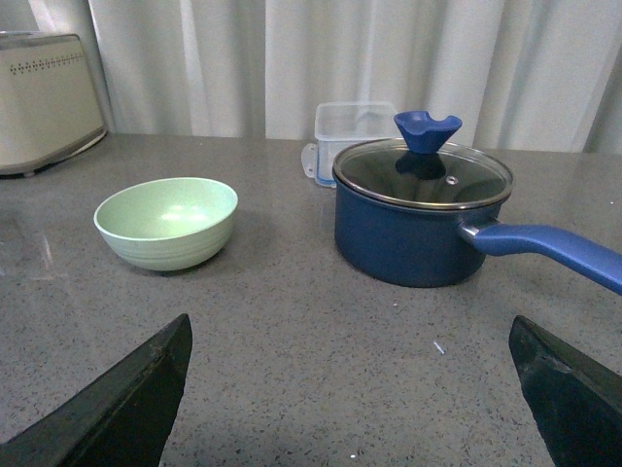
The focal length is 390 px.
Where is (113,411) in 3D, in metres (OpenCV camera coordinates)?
(-0.035, 0.030, 0.067)

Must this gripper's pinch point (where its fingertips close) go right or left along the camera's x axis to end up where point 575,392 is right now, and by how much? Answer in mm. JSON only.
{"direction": "right", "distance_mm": 46}

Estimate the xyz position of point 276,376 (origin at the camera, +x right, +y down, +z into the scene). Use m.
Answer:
(-0.025, 0.097, 0.273)

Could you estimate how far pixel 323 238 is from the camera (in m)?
0.435

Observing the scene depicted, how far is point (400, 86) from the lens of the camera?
2.219 ft

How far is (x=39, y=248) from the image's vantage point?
414 millimetres

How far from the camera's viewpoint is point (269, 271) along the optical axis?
380 mm

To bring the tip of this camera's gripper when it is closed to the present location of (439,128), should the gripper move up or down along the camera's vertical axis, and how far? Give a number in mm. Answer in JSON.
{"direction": "up", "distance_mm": 116}

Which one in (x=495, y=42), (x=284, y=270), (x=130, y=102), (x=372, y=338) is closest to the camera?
(x=372, y=338)

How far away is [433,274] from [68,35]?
70.4cm

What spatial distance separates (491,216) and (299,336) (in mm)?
188

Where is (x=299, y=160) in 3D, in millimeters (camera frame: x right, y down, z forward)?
(-20, -132, 654)

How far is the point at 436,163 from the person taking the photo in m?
0.363

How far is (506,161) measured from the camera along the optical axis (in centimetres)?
66.3

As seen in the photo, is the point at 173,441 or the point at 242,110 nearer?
the point at 173,441

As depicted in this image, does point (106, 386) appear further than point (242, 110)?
No

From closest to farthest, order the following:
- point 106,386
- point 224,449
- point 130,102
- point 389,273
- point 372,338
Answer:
point 106,386 < point 224,449 < point 372,338 < point 389,273 < point 130,102

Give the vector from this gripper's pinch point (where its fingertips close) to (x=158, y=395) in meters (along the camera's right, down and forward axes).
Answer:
(-0.040, 0.011, -0.018)

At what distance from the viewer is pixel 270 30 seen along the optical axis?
2.124ft

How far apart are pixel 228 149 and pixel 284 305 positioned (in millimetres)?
443

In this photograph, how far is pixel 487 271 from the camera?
38.2cm

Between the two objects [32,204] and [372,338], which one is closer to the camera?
[372,338]

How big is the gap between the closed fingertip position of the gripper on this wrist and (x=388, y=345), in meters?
0.213

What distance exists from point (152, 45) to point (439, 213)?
2.113ft

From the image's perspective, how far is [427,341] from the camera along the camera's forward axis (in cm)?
30.3

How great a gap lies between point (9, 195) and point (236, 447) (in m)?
0.514

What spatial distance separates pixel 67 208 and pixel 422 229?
44.5cm
